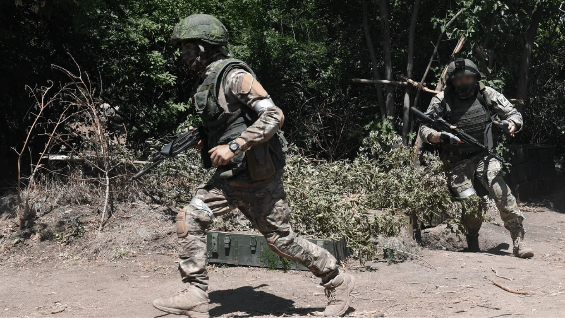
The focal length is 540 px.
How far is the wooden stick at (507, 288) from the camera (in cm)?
431.6
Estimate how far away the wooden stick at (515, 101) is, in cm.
797.3
